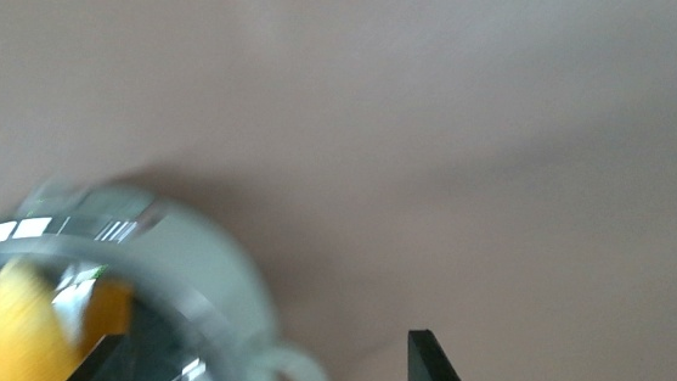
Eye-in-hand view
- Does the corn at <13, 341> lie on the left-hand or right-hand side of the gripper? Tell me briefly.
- The corn at <13, 341>? left.
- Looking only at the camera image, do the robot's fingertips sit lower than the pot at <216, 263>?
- Yes.
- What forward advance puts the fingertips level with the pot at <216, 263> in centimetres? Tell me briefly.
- About 18 cm.
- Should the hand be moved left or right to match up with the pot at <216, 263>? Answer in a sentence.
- It's left for the pot at <216, 263>.
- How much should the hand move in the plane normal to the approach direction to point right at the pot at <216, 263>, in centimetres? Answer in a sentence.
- Aligning the claw with the pot at <216, 263> in the gripper's own frame takes 5 cm to the left and 3 cm down.
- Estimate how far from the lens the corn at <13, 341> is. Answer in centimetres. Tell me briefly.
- Around 26 cm.
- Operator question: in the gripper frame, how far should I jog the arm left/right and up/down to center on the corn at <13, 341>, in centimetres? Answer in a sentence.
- It's 15 cm to the left and 5 cm down in the gripper's frame.
